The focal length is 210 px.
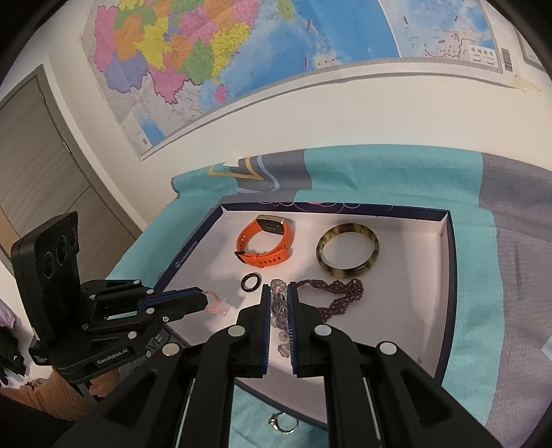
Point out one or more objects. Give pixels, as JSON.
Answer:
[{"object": "crystal bracelet", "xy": [279, 310]}]

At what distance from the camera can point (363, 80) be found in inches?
7.18

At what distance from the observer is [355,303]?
159 millimetres

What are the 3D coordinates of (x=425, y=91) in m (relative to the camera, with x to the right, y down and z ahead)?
(0.167, -0.165, 0.150)

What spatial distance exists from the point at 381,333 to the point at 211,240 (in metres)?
0.239

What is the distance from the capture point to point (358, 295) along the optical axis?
157mm

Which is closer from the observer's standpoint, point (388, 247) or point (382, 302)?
point (382, 302)

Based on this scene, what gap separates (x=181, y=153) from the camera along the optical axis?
470mm

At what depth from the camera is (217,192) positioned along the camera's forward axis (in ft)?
1.490

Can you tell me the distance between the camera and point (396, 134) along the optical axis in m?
0.213

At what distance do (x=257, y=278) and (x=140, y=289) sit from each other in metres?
0.118

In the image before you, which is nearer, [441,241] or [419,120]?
[441,241]

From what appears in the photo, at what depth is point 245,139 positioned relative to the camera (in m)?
0.346

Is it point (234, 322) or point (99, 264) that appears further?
point (99, 264)

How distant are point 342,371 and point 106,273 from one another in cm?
157.2

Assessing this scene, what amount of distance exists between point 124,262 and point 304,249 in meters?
0.427

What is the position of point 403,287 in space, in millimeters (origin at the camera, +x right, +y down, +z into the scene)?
(105, 41, 150)

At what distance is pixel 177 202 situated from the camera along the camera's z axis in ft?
1.642
